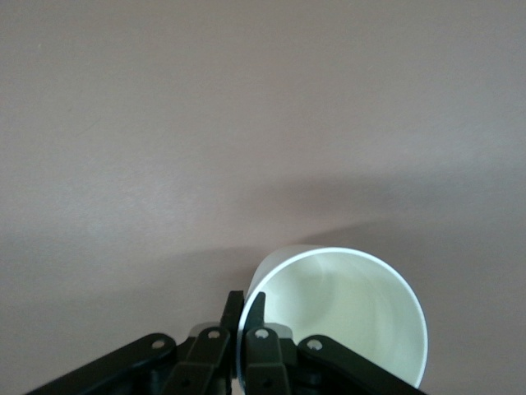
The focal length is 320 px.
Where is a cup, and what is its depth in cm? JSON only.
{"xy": [342, 294], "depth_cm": 19.9}
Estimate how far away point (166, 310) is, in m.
0.25
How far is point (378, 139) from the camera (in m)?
0.25
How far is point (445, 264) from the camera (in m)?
0.25
